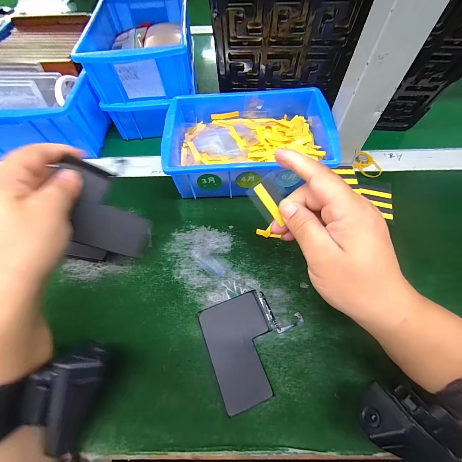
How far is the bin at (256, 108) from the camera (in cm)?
30.5
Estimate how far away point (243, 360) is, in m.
0.21
